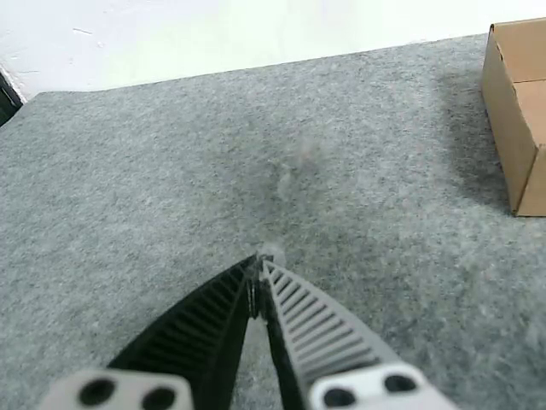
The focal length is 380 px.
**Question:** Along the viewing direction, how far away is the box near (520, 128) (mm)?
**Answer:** around 215mm

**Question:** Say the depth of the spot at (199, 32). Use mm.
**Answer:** around 422mm

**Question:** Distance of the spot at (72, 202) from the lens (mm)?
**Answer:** around 331mm

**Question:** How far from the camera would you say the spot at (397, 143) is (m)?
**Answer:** around 0.295m

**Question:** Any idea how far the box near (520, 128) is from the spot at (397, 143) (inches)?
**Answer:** around 3.6in

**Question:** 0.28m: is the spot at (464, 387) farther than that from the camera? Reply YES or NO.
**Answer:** NO

